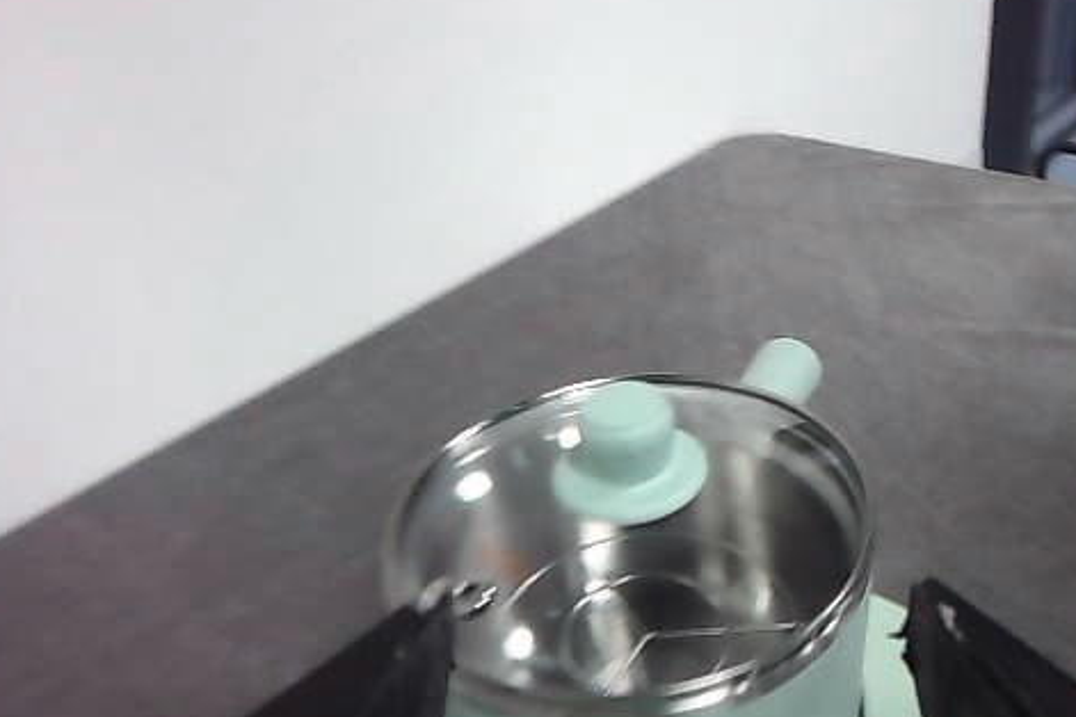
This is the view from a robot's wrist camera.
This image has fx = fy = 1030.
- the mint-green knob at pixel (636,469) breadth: 4 cm
